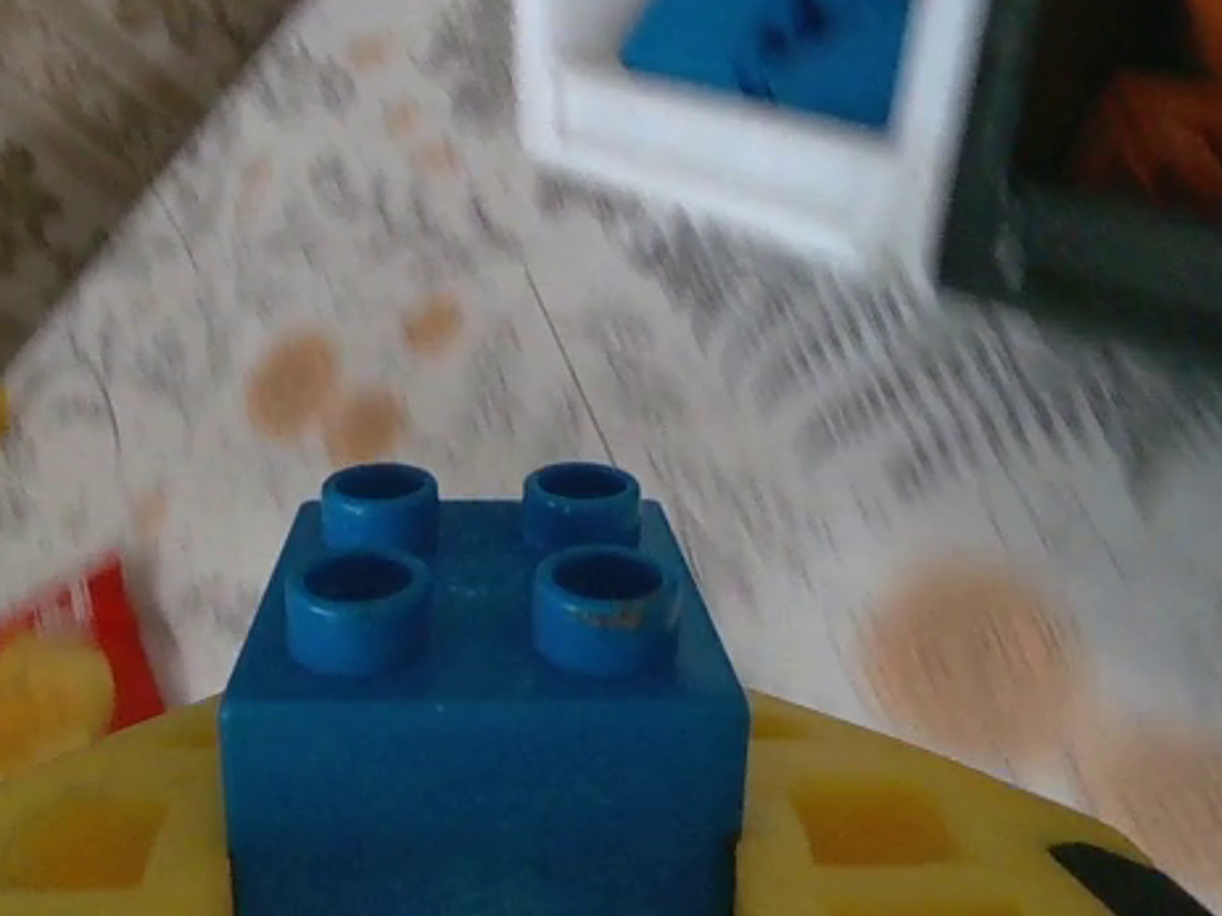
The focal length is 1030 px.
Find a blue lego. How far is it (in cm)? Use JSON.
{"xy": [486, 729], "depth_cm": 6.0}
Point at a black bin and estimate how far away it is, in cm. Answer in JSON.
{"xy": [1088, 3], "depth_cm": 19.8}
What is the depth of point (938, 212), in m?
0.207
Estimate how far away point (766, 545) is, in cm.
23.6
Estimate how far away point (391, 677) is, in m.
0.063
